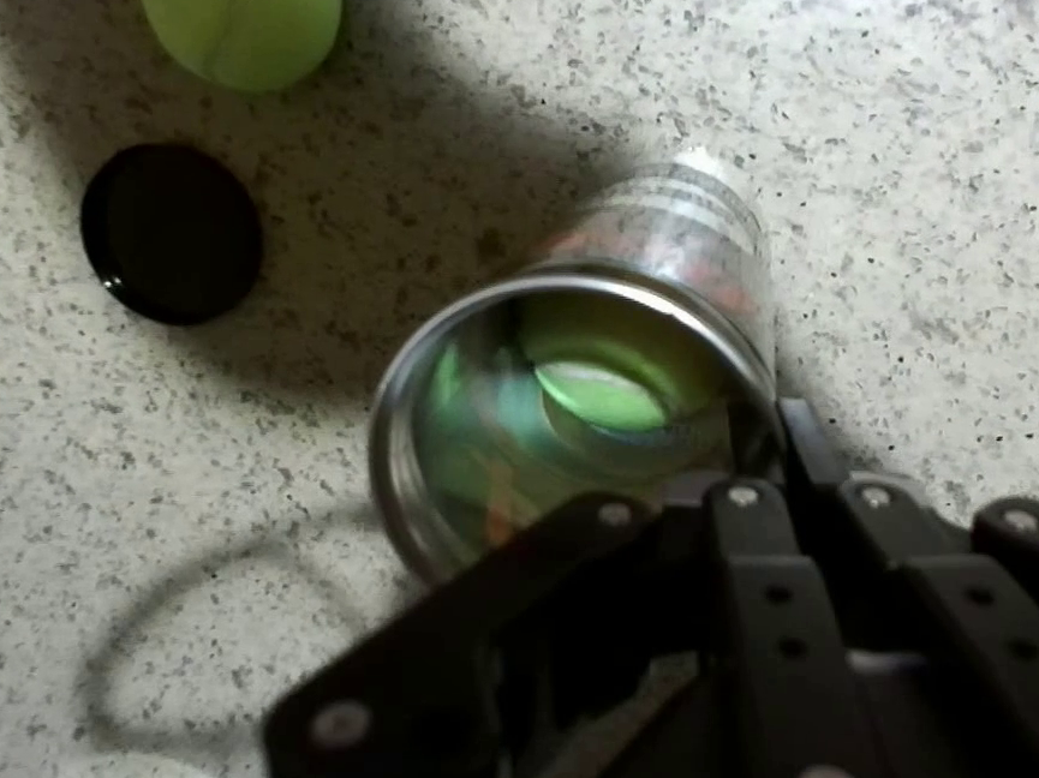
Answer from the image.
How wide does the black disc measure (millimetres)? around 78 mm
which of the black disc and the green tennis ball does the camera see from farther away the black disc
